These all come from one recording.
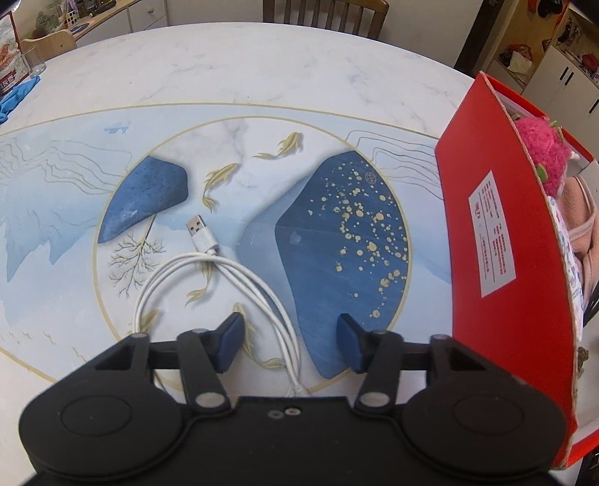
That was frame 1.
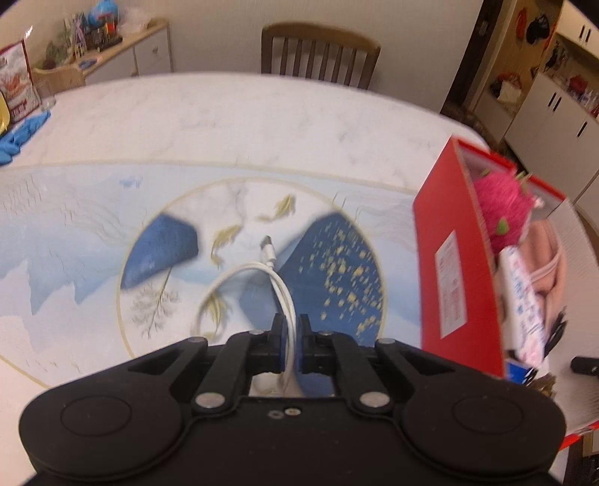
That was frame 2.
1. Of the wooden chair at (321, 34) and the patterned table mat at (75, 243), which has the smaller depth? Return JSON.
{"value": "patterned table mat"}
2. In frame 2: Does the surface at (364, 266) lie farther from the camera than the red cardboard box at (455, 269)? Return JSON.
{"value": true}
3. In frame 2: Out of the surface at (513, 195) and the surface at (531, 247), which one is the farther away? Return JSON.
{"value": "surface at (531, 247)"}
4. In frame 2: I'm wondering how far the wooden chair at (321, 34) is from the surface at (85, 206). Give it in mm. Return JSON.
{"value_mm": 993}
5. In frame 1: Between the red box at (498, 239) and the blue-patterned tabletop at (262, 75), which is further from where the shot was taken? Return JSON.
{"value": "blue-patterned tabletop"}
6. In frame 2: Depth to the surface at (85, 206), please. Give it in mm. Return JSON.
{"value_mm": 263}
